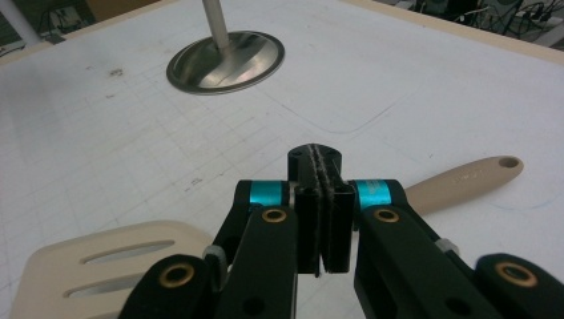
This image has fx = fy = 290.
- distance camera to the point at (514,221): 18 centimetres.
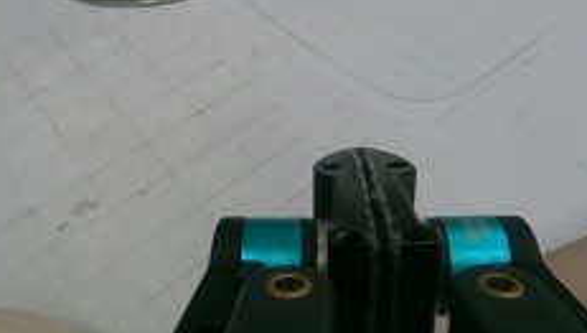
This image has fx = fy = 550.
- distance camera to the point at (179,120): 22 centimetres.
